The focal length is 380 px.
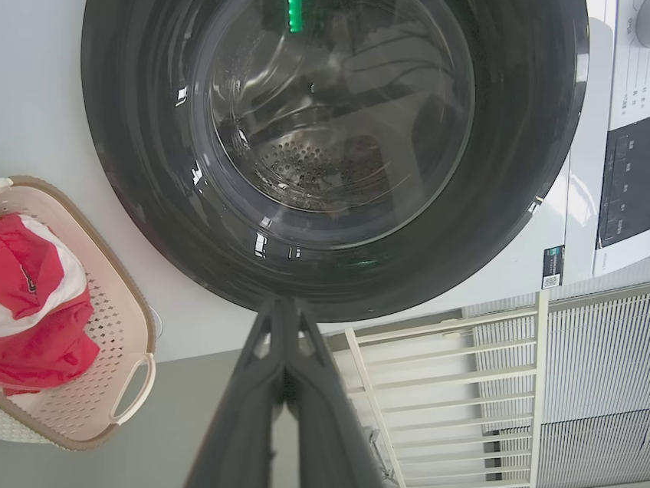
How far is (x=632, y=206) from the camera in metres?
0.487

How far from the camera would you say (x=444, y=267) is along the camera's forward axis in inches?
18.45

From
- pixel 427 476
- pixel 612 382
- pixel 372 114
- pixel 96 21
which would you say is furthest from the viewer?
pixel 427 476

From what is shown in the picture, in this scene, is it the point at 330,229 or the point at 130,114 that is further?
the point at 330,229

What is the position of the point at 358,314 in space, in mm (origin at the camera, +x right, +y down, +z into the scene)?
(48, 99, 511)

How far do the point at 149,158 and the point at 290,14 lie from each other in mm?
219

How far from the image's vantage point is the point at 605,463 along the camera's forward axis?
2.114 meters

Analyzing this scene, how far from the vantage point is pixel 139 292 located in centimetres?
54.0

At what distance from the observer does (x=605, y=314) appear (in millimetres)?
1536

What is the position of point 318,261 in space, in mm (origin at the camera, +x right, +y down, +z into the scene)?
(-7, 25, 493)

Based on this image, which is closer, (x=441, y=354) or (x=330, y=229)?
(x=330, y=229)

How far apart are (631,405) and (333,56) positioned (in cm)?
224.3

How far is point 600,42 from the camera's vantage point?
0.398 meters

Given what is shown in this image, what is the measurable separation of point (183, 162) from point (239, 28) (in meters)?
0.156

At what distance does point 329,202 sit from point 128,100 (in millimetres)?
264

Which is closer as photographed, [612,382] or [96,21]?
[96,21]

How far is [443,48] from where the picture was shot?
409mm

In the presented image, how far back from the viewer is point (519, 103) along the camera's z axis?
391mm

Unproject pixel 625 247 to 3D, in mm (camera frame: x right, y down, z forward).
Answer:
(393, 6, 516)

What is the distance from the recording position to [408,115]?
0.448m

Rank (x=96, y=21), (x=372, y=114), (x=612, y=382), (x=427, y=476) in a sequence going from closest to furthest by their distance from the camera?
1. (x=96, y=21)
2. (x=372, y=114)
3. (x=612, y=382)
4. (x=427, y=476)

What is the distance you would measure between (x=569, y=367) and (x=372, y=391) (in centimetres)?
89.4

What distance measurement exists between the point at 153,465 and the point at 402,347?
1381 millimetres
